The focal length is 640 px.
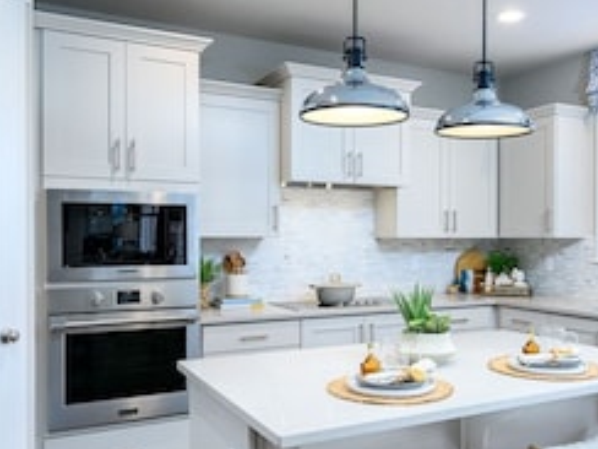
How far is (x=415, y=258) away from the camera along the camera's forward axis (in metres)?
5.01

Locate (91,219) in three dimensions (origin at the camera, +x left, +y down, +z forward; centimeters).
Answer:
(104, -2, 336)

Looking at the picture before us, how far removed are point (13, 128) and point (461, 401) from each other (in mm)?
2253

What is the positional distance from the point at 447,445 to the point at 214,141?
253 centimetres

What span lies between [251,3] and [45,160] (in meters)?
1.45

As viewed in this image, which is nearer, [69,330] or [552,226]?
[69,330]

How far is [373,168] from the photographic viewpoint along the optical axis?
14.6ft

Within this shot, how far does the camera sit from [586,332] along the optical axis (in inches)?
151

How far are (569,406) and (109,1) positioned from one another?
323 centimetres

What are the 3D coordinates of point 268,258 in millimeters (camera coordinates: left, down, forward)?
(195, 244, 4467)

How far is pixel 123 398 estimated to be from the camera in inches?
134

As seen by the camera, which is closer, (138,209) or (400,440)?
(400,440)

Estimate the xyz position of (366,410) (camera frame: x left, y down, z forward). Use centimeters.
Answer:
(-18, 50, 168)

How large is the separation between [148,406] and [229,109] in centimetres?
183

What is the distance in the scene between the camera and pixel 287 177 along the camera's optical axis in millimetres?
4171

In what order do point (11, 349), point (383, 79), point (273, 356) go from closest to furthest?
point (273, 356) → point (11, 349) → point (383, 79)

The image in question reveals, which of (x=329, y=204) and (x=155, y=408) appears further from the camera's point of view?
(x=329, y=204)

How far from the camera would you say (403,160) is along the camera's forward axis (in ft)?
15.0

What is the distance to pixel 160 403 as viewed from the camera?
3479 mm

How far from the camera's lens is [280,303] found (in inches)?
173

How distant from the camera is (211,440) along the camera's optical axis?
2.04 metres

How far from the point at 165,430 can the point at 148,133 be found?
1.61 m

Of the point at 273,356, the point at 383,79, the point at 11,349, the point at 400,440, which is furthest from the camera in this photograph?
the point at 383,79
